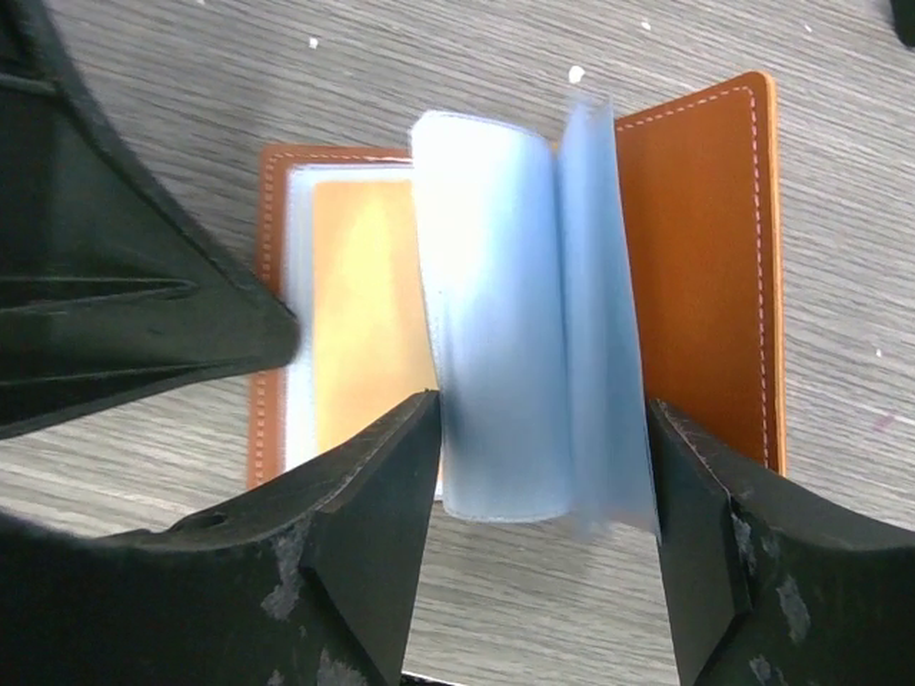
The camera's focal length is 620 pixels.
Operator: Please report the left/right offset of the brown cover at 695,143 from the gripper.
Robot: Right by 1.3 inches
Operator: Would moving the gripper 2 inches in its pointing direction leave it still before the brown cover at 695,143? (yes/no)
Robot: No
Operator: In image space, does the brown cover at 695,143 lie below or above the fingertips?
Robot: Above
